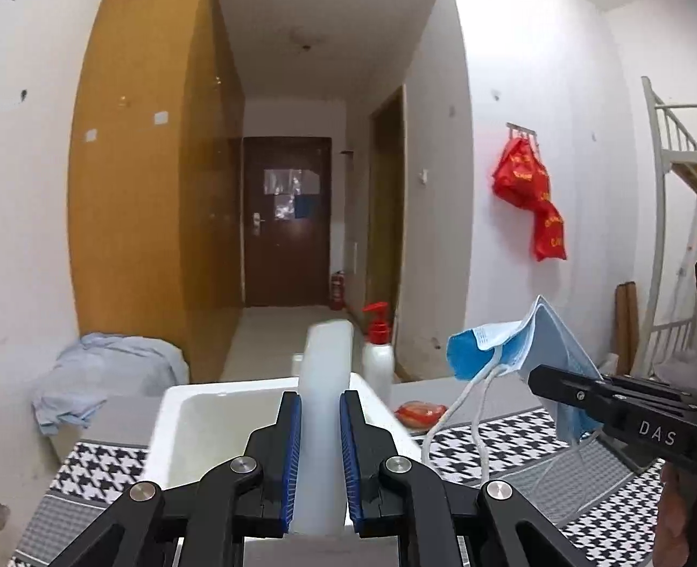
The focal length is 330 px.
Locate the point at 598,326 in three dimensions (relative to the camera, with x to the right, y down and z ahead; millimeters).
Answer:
(1672, 232, 1733)

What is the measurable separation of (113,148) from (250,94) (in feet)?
8.88

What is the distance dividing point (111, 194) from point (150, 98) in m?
0.46

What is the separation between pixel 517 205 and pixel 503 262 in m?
0.28

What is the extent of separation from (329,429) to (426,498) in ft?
0.20

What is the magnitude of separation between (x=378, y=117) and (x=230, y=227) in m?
1.61

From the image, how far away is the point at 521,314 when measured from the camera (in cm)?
154.3

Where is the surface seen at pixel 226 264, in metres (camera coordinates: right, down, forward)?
(-0.998, -0.170, 2.611)

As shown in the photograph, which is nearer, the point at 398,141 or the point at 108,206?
the point at 108,206

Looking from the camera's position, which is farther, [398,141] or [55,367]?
[398,141]

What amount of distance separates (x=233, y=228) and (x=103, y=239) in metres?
1.92

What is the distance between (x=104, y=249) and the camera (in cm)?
116.9

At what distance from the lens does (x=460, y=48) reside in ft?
4.20

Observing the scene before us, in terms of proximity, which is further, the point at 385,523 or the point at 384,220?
the point at 384,220

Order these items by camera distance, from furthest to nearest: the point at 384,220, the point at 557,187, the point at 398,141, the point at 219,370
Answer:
the point at 384,220 > the point at 398,141 > the point at 219,370 > the point at 557,187

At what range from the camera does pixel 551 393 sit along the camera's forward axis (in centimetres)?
16.1

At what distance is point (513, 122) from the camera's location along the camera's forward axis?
53.30 inches

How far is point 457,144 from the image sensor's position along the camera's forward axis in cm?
146.8

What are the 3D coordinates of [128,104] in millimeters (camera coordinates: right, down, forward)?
(-937, -825, 1070)

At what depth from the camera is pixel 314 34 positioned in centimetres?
204.8

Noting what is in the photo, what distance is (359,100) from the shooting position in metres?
3.07

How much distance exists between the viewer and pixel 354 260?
347.1 centimetres

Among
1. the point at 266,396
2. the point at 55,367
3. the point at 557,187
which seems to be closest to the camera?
the point at 266,396
